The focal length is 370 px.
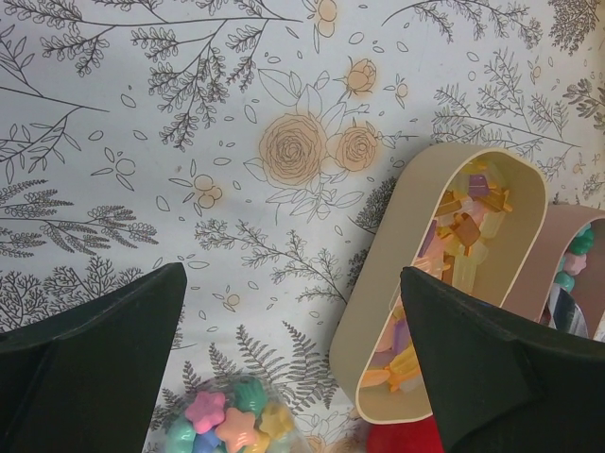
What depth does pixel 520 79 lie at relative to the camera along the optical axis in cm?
25.3

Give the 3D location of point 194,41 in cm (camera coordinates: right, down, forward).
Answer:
(-4.5, -8.5, 16.6)

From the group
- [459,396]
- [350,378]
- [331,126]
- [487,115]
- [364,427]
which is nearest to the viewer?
[459,396]

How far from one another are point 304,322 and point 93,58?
18.5 cm

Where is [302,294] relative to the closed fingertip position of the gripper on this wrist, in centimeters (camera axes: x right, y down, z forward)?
(0.6, 2.3, 8.7)

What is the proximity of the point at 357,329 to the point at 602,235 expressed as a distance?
0.811 feet

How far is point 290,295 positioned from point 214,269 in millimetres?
54

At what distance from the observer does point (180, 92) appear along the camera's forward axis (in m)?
0.17

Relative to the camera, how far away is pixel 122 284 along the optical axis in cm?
18.8

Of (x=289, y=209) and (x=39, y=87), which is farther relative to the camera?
(x=289, y=209)

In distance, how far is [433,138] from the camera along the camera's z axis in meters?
0.24

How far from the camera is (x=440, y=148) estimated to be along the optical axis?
0.22 meters

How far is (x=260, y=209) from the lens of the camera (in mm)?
206

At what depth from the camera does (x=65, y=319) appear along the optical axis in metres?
0.09

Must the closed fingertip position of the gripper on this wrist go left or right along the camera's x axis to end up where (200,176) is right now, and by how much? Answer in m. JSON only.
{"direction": "left", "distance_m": 0.046}

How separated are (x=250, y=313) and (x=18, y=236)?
124 millimetres

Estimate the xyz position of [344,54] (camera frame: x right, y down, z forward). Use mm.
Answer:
(26, -93, 196)

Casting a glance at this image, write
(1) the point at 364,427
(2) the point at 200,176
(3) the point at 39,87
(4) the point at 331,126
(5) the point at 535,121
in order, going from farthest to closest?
(1) the point at 364,427 → (5) the point at 535,121 → (4) the point at 331,126 → (2) the point at 200,176 → (3) the point at 39,87

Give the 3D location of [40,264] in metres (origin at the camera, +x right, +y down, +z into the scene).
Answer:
(-0.118, 0.016, 0.170)

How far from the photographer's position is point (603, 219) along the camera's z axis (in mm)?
311

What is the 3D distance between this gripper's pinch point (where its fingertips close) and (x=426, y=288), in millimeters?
52

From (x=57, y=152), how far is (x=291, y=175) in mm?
112

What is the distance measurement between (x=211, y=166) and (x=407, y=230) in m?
0.11

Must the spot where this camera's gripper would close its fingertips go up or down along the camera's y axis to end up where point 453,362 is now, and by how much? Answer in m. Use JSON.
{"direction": "down", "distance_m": 0.019}

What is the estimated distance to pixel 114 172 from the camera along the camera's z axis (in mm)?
170

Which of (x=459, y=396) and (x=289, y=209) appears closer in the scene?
(x=459, y=396)

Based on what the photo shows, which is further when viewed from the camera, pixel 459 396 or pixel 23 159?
pixel 23 159
